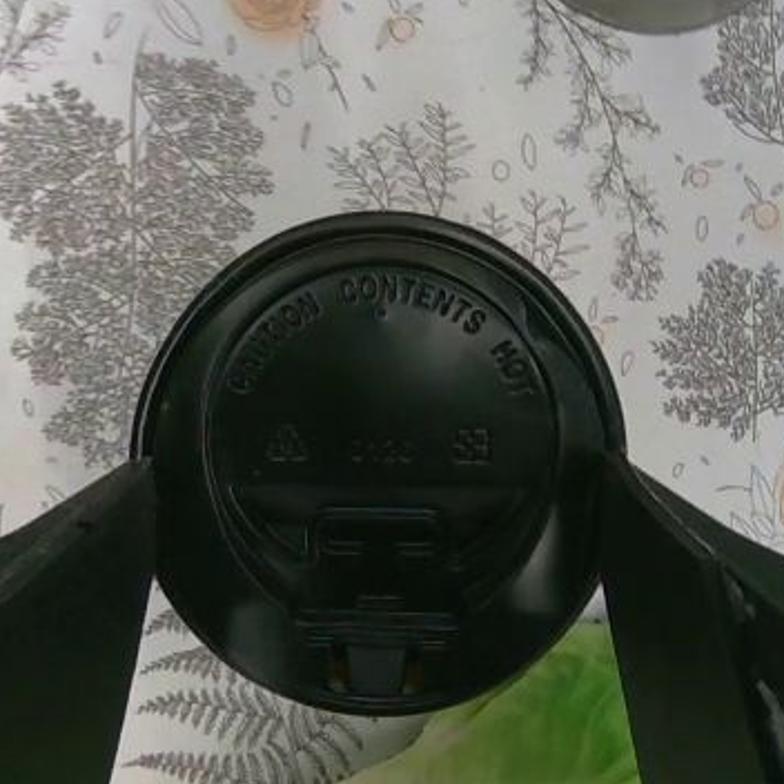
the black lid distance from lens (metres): 0.146
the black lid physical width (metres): 0.078
